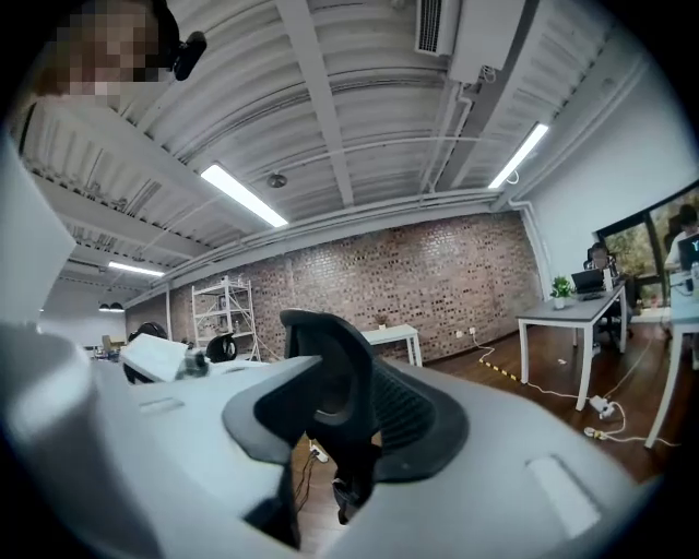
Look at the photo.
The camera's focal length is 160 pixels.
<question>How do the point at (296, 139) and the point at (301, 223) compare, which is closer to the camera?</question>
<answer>The point at (296, 139), by the look of it.</answer>
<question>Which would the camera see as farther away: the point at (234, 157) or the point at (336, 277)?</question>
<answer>The point at (336, 277) is further away.</answer>
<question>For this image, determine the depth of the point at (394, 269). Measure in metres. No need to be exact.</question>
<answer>Its depth is about 3.0m.</answer>
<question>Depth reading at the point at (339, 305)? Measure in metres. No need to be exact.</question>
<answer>Estimated at 3.0m.</answer>
